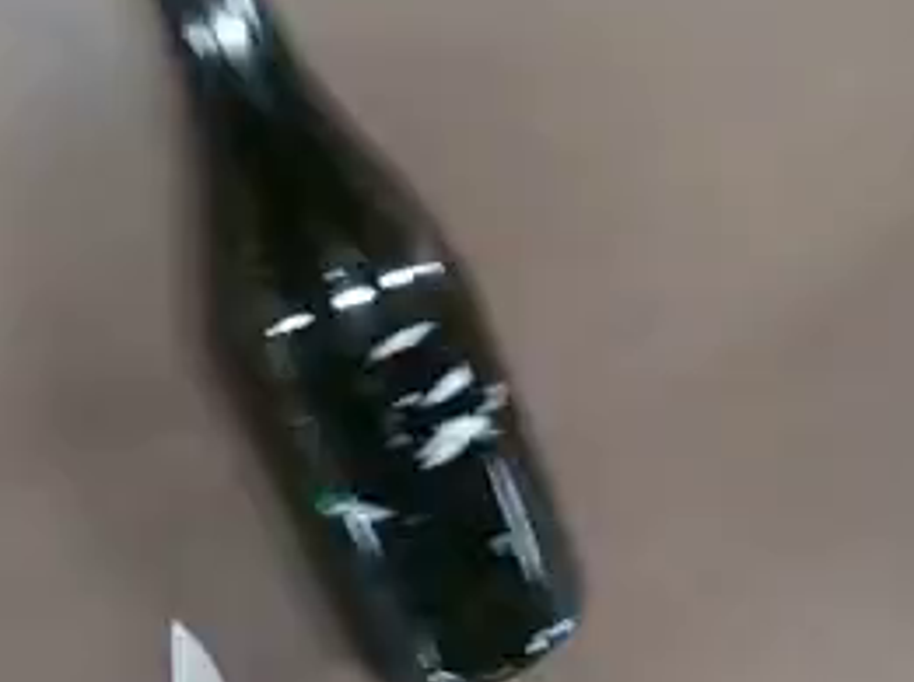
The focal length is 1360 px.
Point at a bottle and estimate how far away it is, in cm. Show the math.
Position in the image: (348, 334)
Edge pixels: (208, 275), (405, 184)
Size in pixels = sqrt((405 - 208)^2 + (275 - 184)^2) = 217 px
Actual size ≈ 6.6 cm
Depth = focal length * actual size / size in pixels = 1360 * 6.6 / 217 = 41.4 cm
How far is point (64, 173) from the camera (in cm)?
43.9
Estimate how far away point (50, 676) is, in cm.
48.6
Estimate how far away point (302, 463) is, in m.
0.419
